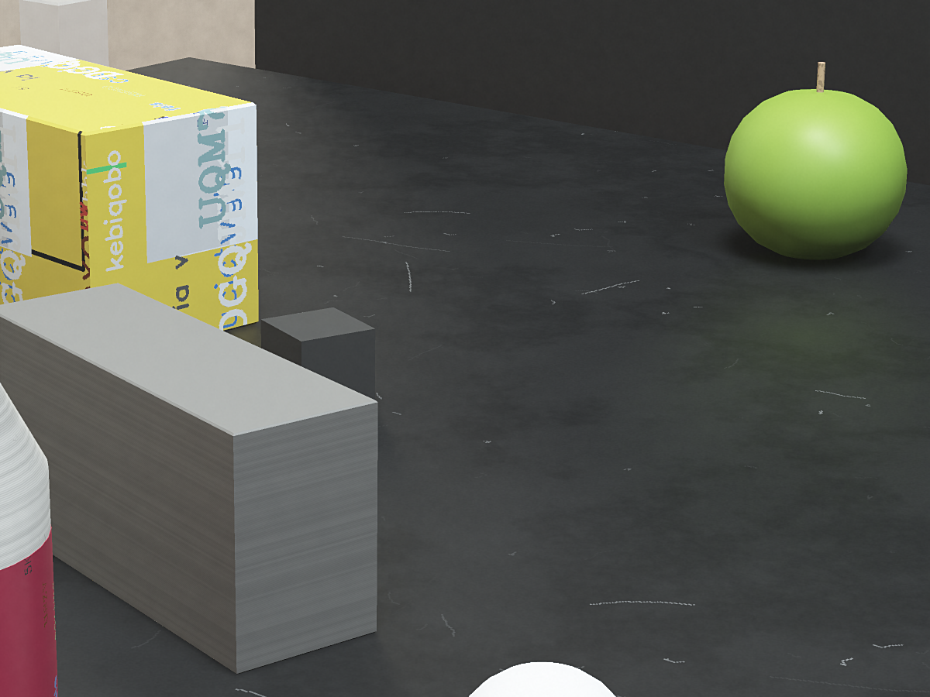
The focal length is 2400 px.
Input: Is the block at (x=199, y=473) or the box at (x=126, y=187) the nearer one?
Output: The block.
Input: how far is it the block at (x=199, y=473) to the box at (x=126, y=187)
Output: ~0.211 m.
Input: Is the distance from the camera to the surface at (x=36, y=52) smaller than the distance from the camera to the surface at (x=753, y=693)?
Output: No.
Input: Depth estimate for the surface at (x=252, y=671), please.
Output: ~0.515 m.
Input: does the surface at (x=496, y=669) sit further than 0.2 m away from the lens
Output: Yes.
